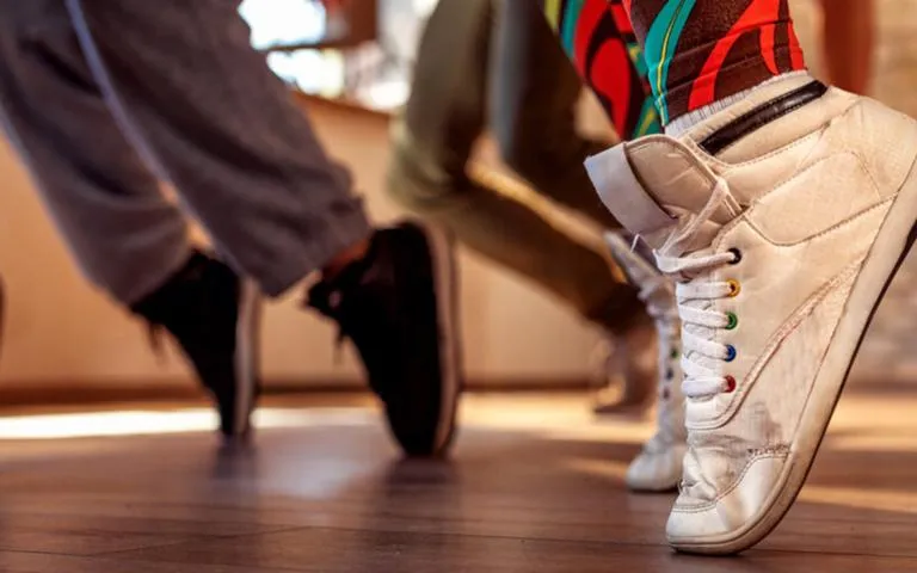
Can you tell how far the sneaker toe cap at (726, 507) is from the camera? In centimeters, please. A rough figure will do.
roughly 103cm
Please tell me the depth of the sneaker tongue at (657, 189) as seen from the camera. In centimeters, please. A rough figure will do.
roughly 102cm
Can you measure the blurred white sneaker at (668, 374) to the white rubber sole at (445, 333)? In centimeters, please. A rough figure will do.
roughly 33cm
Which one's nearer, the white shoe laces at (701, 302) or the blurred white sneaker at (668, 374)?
the white shoe laces
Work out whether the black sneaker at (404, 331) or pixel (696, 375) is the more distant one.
the black sneaker at (404, 331)
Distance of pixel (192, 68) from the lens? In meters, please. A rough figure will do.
roughly 1.49m
